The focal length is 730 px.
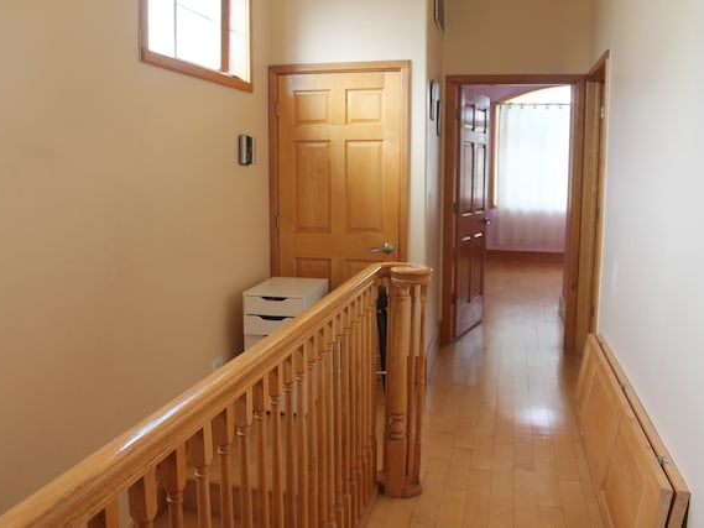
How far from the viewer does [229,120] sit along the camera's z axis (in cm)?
395

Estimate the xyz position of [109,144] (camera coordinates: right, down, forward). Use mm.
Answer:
(-949, -470, 2828)

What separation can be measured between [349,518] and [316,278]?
207 cm

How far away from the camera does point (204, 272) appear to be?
12.2ft

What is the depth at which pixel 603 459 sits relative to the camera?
3174 mm

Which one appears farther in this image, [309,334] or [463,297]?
[463,297]

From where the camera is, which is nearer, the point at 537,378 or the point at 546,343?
the point at 537,378

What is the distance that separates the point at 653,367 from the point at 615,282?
43.1 inches

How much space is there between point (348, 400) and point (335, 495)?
1.10ft

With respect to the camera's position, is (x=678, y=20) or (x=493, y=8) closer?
(x=678, y=20)

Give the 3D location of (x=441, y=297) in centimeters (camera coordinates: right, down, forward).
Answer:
(71, 27, 580)

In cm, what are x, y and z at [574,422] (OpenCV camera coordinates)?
(127, 90, 414)

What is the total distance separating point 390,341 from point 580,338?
9.83ft

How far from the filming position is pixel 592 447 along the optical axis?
351cm

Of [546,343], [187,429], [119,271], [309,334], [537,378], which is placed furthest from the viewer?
[546,343]

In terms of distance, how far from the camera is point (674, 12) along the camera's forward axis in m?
2.55

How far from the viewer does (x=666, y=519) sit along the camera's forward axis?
7.07 feet

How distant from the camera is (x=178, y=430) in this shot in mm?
1279

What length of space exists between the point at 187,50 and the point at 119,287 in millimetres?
1370

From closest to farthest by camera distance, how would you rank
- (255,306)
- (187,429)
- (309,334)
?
(187,429)
(309,334)
(255,306)

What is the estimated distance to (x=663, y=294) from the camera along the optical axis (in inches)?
101

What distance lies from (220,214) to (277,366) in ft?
6.95

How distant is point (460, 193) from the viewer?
5.81 metres
